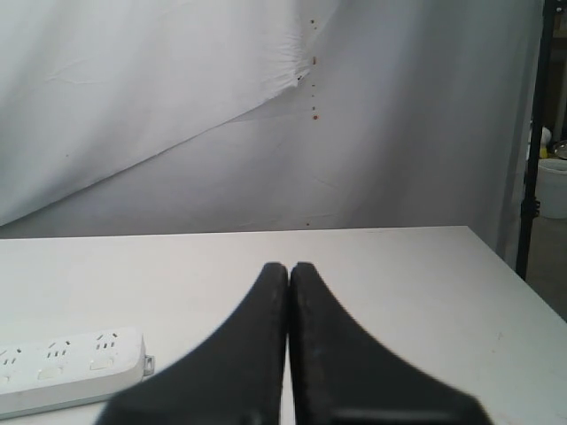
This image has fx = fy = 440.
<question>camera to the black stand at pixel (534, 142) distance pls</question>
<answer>27.4 inches</answer>
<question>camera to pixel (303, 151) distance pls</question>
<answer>31.0 inches</answer>
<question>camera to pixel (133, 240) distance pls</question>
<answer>26.7 inches</answer>
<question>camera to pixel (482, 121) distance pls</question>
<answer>29.9 inches</answer>
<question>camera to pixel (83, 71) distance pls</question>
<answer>27.9 inches</answer>
